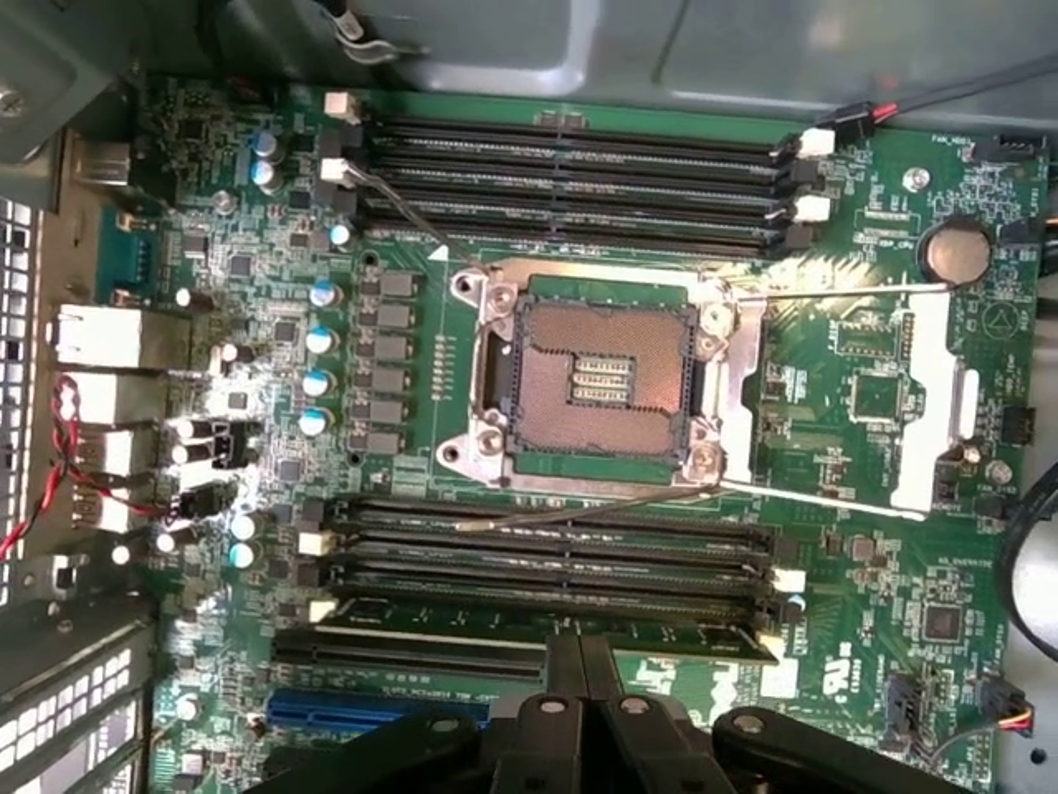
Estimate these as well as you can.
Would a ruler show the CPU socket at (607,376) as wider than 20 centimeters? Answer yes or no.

No

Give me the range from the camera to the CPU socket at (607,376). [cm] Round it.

Close to 22 centimeters.

